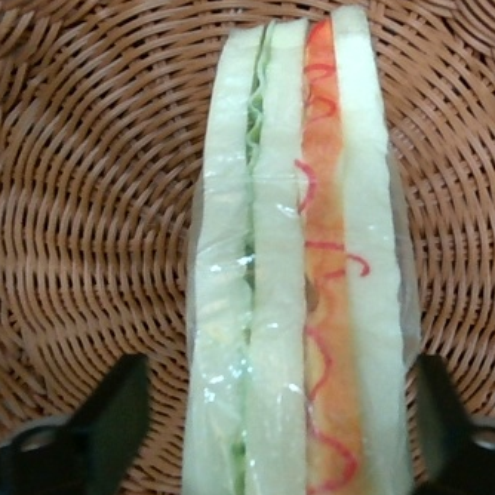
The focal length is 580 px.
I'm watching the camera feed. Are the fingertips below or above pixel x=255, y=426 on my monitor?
Above
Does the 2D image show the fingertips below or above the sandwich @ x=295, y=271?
Below
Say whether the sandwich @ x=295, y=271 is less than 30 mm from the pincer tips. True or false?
False
